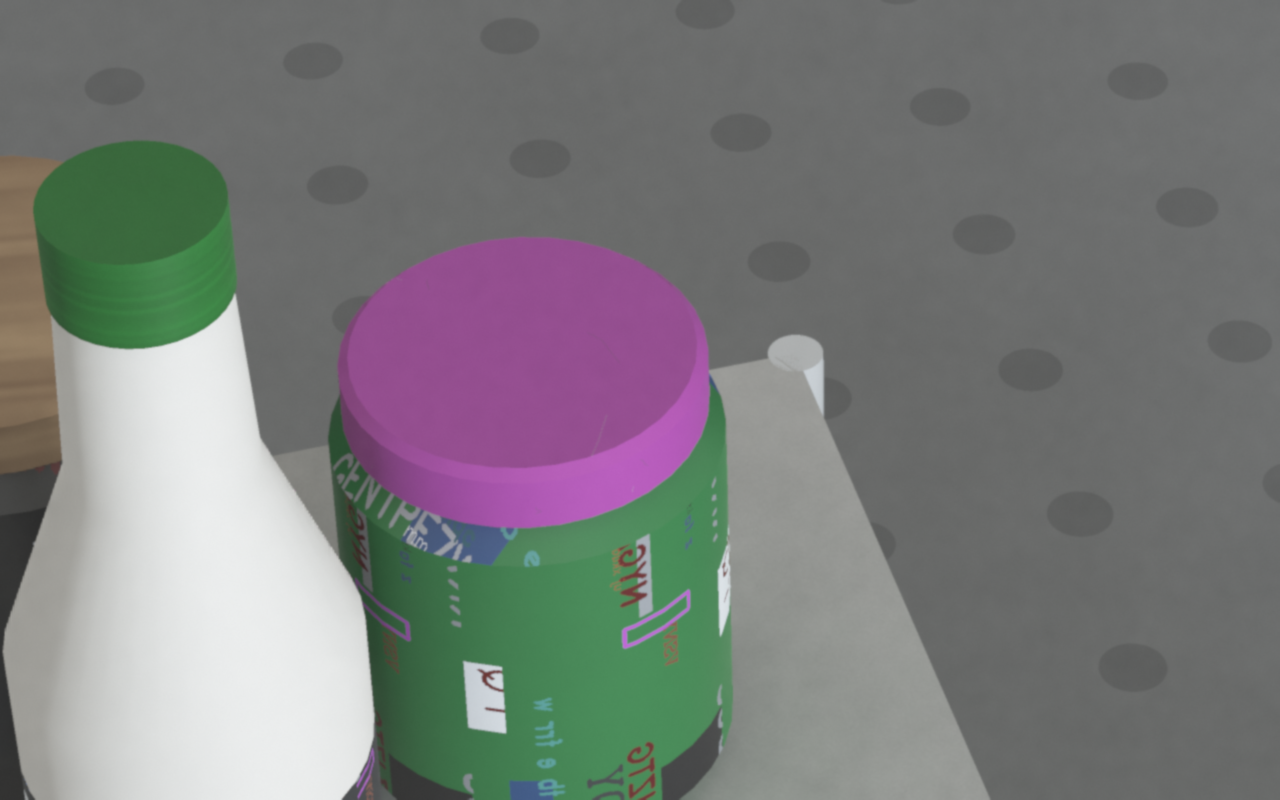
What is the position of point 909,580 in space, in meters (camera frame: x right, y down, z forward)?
(0.072, 0.048, 1.367)

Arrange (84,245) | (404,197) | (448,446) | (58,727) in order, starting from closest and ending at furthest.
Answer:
(84,245) < (58,727) < (448,446) < (404,197)

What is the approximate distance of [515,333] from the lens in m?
0.960

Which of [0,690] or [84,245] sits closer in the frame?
[84,245]

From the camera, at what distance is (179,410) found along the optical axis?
0.797 m

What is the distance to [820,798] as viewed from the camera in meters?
1.007

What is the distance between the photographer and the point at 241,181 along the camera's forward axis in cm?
150.1

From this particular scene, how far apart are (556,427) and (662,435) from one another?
20 millimetres

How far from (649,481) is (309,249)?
545mm

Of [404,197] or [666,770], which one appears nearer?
[666,770]

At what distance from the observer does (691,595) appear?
0.968m

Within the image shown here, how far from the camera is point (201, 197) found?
78.7 cm

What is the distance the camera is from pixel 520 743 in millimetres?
973

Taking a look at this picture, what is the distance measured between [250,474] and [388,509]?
135 mm

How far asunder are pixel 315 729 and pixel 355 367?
133mm

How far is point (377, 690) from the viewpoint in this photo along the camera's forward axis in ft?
3.233

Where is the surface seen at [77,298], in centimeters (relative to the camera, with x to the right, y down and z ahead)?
(-8.6, -1.6, 78.3)
